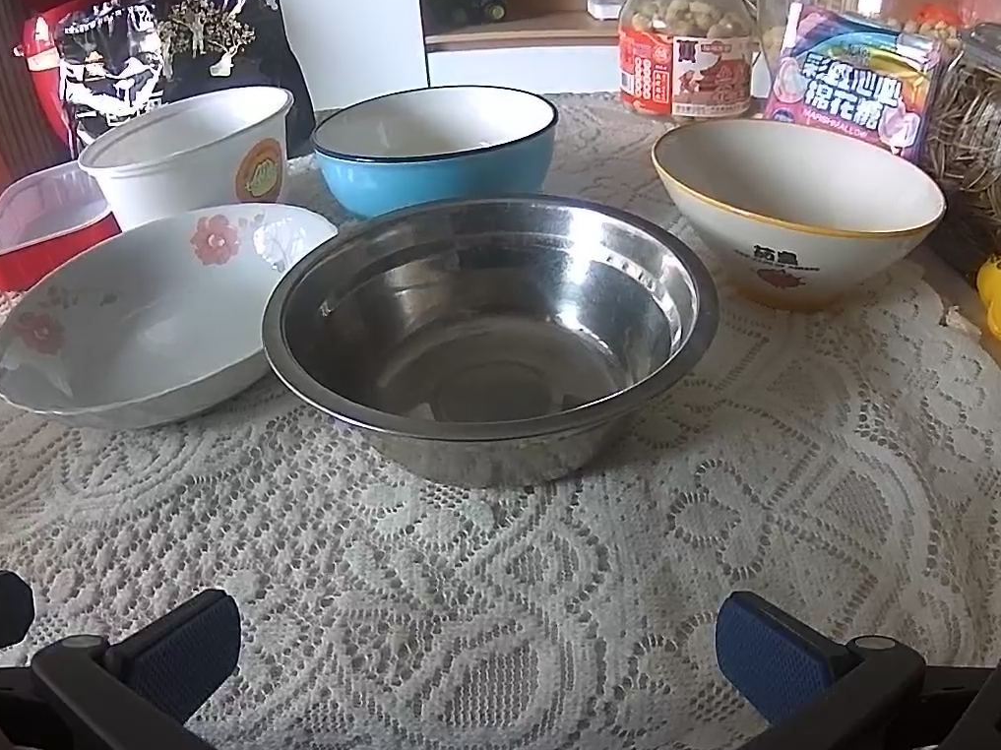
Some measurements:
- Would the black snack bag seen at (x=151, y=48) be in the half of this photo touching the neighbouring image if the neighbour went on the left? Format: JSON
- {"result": "yes"}
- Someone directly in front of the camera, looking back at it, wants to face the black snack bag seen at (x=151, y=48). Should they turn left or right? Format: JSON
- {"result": "right"}
